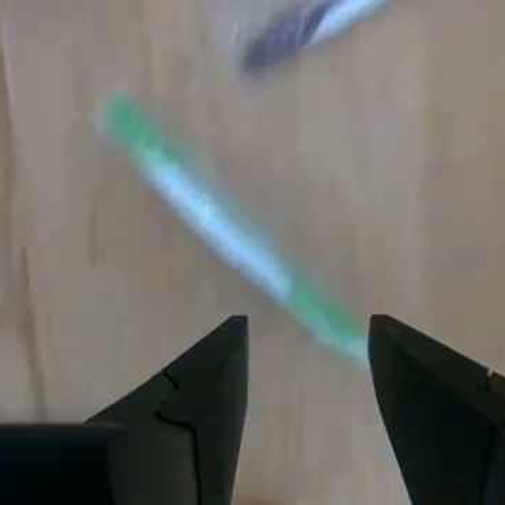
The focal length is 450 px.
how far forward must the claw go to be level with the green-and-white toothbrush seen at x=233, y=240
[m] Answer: ~0.043 m
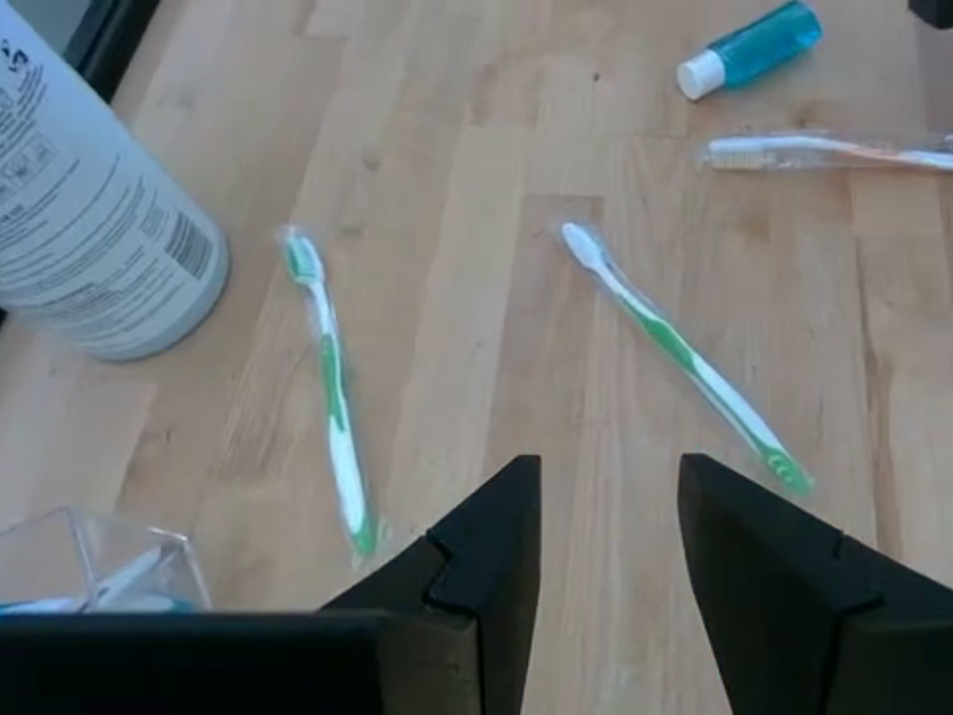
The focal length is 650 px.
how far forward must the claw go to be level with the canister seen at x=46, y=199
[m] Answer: ~0.170 m
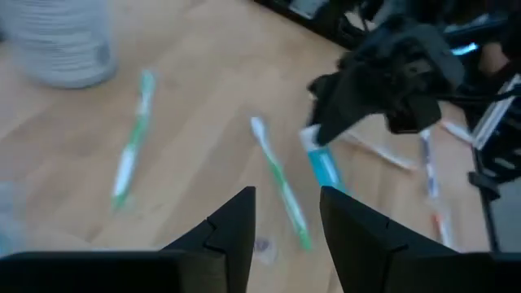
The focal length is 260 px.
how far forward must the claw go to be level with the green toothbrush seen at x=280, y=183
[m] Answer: ~0.196 m
